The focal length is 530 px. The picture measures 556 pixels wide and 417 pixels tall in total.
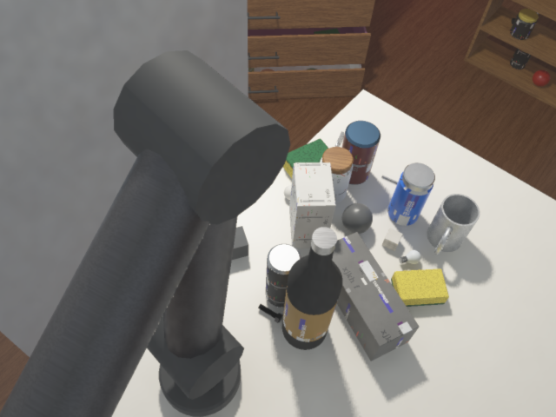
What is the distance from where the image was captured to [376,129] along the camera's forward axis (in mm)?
979

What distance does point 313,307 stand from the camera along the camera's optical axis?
726mm

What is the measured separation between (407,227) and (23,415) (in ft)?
2.541

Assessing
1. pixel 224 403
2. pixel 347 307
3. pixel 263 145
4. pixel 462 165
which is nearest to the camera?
pixel 263 145

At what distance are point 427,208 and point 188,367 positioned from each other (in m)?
0.581

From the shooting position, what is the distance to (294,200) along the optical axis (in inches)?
35.87

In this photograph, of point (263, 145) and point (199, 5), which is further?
point (199, 5)

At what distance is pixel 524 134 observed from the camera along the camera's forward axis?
2347 millimetres

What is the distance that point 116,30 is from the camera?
3.304 feet

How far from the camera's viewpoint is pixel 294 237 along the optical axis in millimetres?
939

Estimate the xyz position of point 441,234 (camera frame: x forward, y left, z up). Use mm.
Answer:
(948, -292, -46)

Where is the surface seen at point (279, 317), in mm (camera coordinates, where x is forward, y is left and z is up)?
(885, -2, -181)

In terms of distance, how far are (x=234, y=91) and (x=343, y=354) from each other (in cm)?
58.9

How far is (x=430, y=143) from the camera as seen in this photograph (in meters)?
1.126

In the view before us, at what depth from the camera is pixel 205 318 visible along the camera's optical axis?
23.24 inches

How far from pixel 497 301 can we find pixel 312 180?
393 mm

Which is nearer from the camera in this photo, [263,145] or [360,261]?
[263,145]
